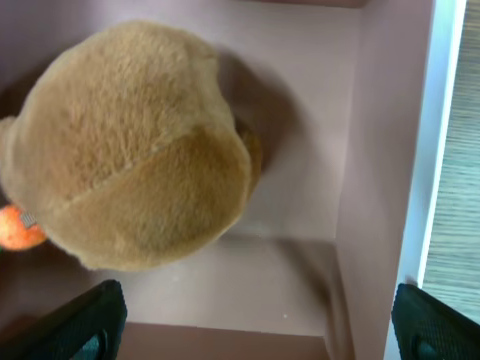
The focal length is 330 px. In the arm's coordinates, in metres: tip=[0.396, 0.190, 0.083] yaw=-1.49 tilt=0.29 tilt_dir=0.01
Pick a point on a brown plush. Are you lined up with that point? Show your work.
Brown plush: at (122, 156)
Where the gripper would land: (255, 217)
Gap right in the image ≈ -0.040 m
Gap up in the image ≈ 0.041 m
Image right, in the arm's axes = (cos(yaw), sin(yaw)) = (cos(-1.49), sin(-1.49)) = (0.081, -0.997)
Image up, in the arm's axes = (-sin(yaw), cos(yaw)) = (0.997, 0.081)
Move = gap right × image right + gap up × image up = -0.040 × (0.081, -0.997) + 0.041 × (0.997, 0.081) = (0.038, 0.043) m
Target = tip + move = (0.396, 0.190) + (0.038, 0.043) = (0.434, 0.233) m
Distance to move = √(0.038² + 0.043²) = 0.057 m
Lined up (within 0.02 m)? 0.057 ≥ 0.02, so no
